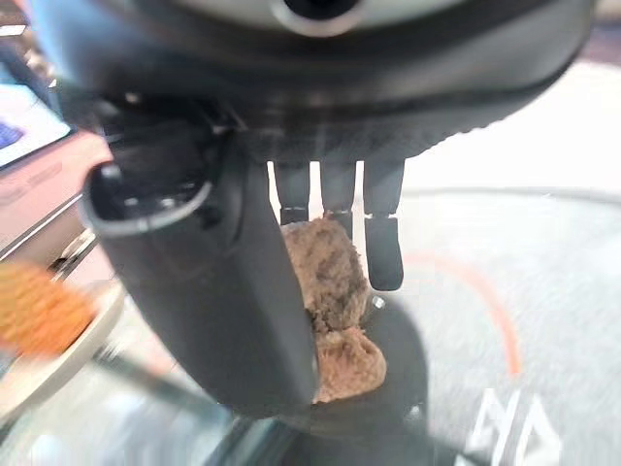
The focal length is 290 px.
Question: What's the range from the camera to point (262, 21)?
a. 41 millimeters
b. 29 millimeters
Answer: a. 41 millimeters

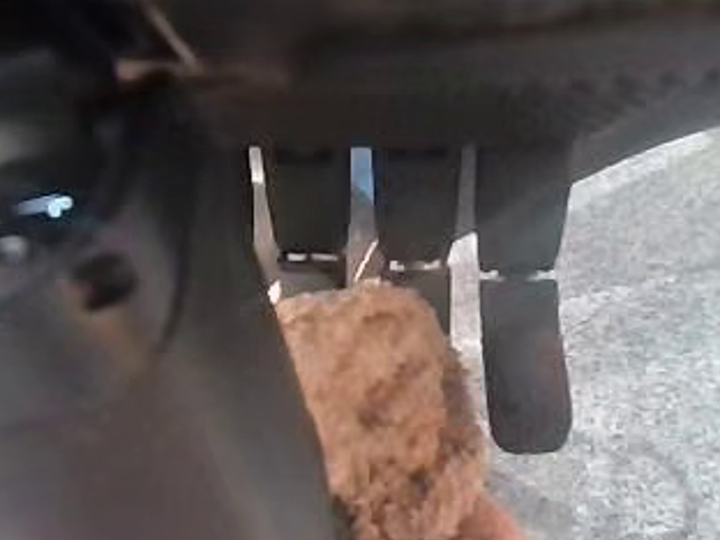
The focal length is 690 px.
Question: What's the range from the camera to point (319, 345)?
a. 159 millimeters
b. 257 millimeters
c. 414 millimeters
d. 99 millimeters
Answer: d. 99 millimeters

